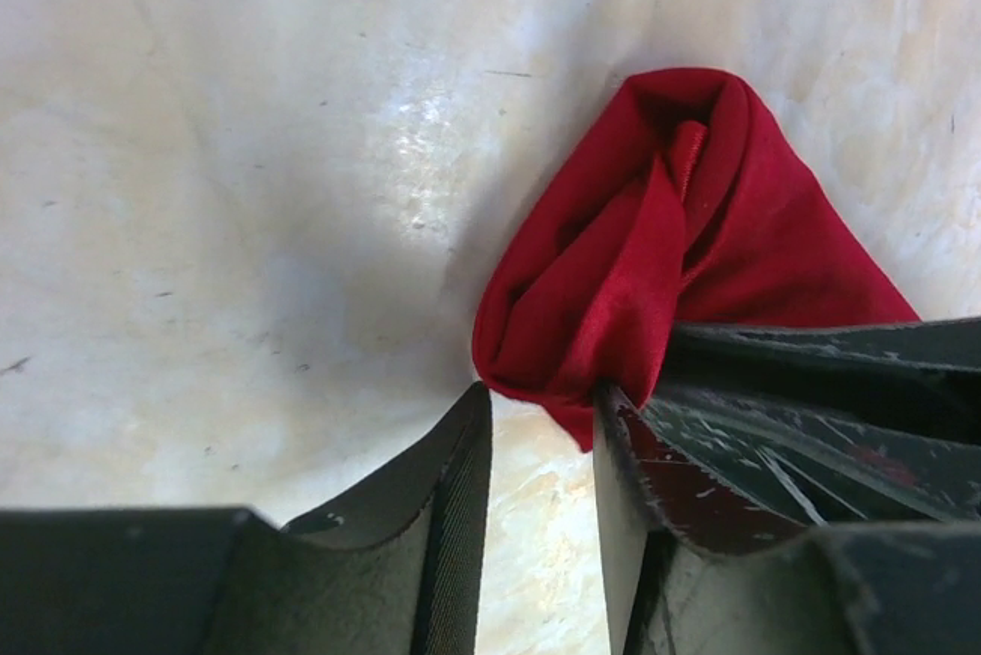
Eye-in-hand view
**is the cloth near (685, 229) left of the jaws**
No.

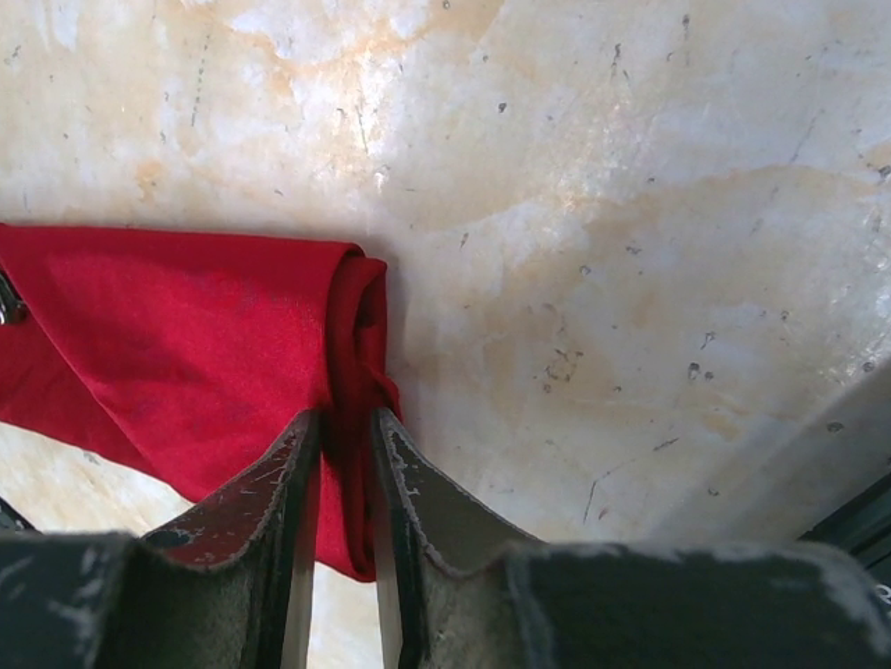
**is the cloth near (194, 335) left of the jaws**
Yes.

